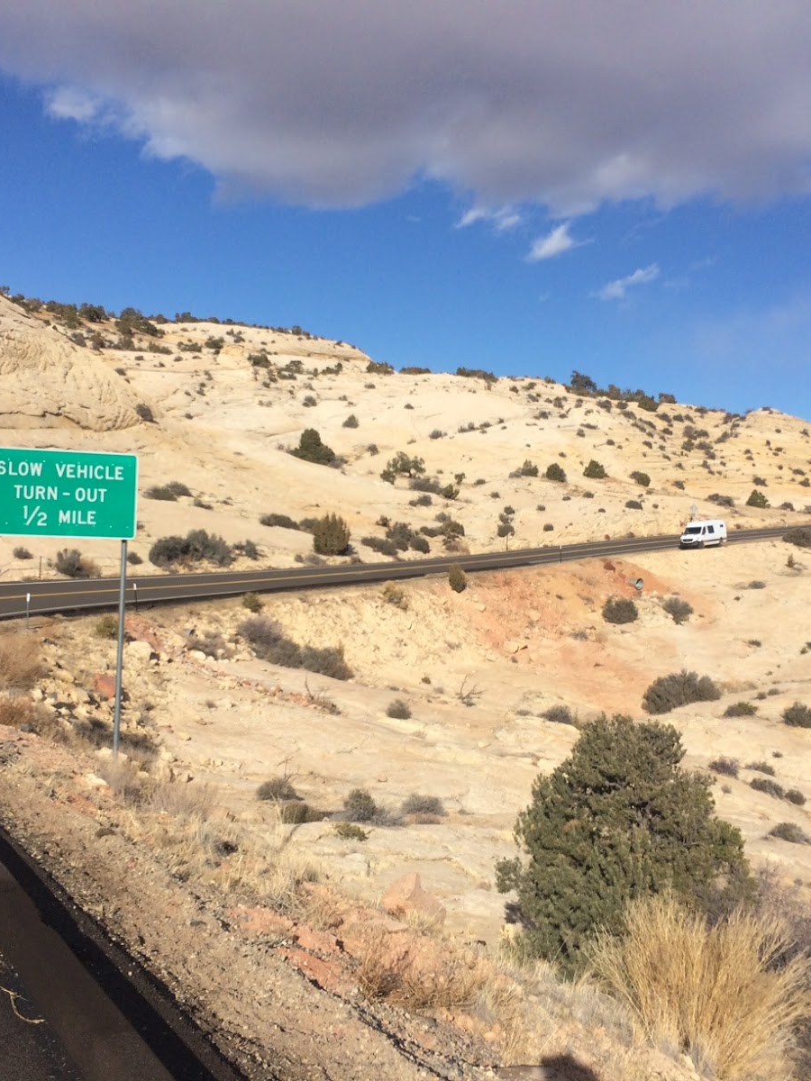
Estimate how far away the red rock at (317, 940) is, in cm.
601.6
